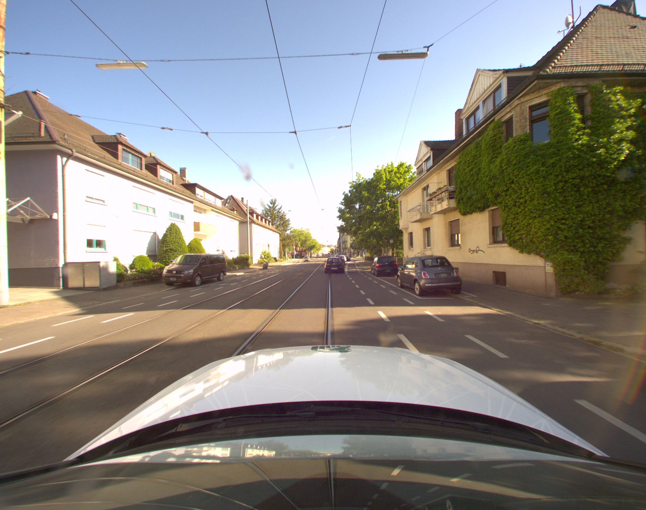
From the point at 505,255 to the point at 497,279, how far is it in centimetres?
127

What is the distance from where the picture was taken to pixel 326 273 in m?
20.6

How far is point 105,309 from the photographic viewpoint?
834 centimetres

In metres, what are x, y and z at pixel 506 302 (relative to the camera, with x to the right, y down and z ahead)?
(5.55, 1.50, 7.51)

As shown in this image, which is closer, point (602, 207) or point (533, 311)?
point (533, 311)

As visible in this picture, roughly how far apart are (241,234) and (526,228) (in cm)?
4007

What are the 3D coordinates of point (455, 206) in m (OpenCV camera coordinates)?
(6.77, -2.45, 12.78)

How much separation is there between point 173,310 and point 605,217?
13963 millimetres

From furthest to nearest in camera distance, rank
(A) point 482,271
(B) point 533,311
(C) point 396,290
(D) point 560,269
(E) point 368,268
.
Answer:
1. (E) point 368,268
2. (A) point 482,271
3. (C) point 396,290
4. (D) point 560,269
5. (B) point 533,311

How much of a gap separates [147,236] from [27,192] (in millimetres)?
6267

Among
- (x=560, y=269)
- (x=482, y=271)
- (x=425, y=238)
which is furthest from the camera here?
(x=425, y=238)

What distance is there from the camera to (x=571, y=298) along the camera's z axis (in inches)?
290

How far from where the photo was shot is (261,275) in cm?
2129

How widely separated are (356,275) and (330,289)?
829cm

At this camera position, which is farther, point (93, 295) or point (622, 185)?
point (93, 295)

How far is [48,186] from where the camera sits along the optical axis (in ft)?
39.2

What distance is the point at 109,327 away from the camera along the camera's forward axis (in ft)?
18.9

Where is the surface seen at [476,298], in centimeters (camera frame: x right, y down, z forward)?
(505, 151, 817)

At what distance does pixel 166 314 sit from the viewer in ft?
22.5

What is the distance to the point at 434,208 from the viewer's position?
1438 cm

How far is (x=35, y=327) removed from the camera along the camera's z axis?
624cm

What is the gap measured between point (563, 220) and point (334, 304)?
785cm

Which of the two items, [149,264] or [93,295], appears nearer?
[93,295]
